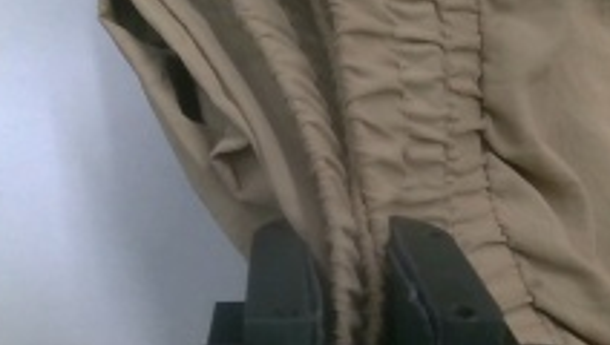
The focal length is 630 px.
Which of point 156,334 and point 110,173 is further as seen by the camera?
point 110,173

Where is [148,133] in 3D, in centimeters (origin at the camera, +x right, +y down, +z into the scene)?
(-4.5, -1.1, 17.9)

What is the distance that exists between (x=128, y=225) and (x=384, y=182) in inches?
2.84

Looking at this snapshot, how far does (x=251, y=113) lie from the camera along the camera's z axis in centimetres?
12.8

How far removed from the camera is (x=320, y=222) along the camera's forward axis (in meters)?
0.122

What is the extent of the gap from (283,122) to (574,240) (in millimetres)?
85

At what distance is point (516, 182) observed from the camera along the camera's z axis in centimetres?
15.9

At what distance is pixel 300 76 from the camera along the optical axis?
0.420 ft

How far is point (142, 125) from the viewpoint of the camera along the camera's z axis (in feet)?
0.592

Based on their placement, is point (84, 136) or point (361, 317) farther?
point (84, 136)

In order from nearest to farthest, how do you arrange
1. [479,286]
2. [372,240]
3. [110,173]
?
[479,286], [372,240], [110,173]

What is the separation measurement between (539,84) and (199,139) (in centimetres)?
9.9

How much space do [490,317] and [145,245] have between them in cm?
10.5

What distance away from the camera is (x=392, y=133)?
0.437 ft

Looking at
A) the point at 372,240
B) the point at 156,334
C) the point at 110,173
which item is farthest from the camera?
the point at 110,173

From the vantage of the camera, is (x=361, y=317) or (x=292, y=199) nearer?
(x=361, y=317)

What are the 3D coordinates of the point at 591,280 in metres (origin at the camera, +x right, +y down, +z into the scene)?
(0.069, 0.026, 0.151)

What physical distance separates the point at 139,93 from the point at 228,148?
6.0cm

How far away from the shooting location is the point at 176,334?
0.480ft

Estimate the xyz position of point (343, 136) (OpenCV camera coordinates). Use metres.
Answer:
(0.008, -0.007, 0.130)

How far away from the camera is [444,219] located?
133 millimetres

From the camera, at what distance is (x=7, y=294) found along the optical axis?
14.9cm
